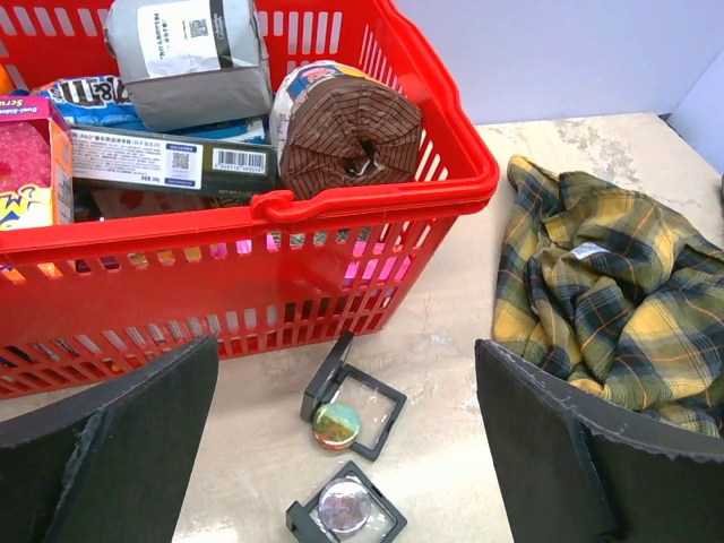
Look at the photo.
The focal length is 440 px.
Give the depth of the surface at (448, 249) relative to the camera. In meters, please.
Close to 0.562 meters.
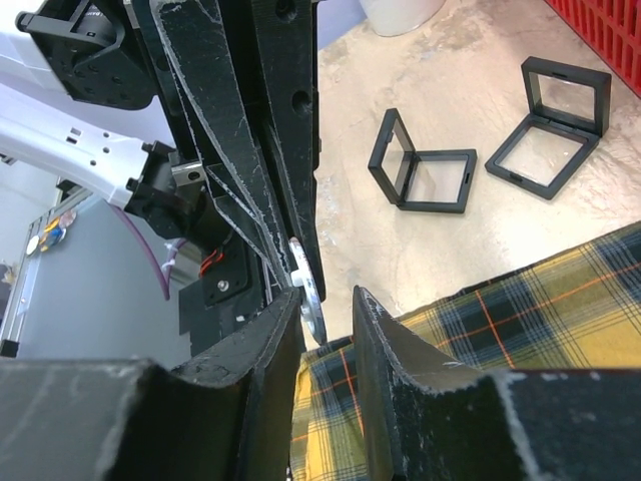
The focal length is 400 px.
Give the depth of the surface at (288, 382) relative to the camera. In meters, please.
Close to 0.108 meters.
